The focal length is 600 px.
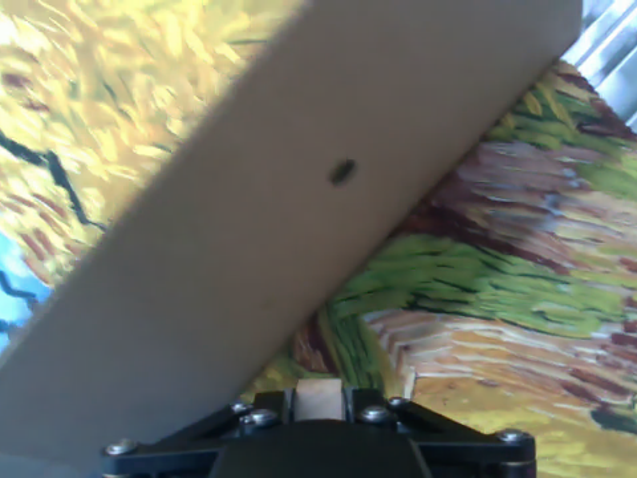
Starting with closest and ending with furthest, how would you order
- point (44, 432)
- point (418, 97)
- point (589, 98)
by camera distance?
1. point (44, 432)
2. point (418, 97)
3. point (589, 98)

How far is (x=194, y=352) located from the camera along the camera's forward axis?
421mm

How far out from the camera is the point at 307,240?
42.3cm

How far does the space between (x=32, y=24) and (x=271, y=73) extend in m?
0.35

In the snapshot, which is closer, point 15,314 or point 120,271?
point 120,271

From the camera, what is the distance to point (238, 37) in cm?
51.9

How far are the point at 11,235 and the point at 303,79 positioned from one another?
1.202ft

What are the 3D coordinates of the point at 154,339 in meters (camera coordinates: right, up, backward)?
(-0.101, -0.062, -0.372)

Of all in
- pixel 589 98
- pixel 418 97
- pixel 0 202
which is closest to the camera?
pixel 418 97

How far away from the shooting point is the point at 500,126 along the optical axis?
50.9 cm

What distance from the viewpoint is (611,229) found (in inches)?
20.26

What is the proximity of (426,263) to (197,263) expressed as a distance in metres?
0.24

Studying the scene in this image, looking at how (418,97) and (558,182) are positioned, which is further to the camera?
(558,182)

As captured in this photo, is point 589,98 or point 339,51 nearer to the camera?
point 339,51

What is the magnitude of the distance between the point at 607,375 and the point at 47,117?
1.773ft

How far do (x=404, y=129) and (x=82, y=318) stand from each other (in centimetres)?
23.5

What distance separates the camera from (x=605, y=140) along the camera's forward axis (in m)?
0.51

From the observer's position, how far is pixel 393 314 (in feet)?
1.73

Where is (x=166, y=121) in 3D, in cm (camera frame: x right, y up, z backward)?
(-13.3, 10.3, -52.7)

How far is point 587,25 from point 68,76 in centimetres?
44.8

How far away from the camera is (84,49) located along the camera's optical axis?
1.726 ft

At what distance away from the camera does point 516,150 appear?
51.1 centimetres

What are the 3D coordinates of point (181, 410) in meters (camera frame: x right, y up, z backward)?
(-0.108, -0.136, -0.478)
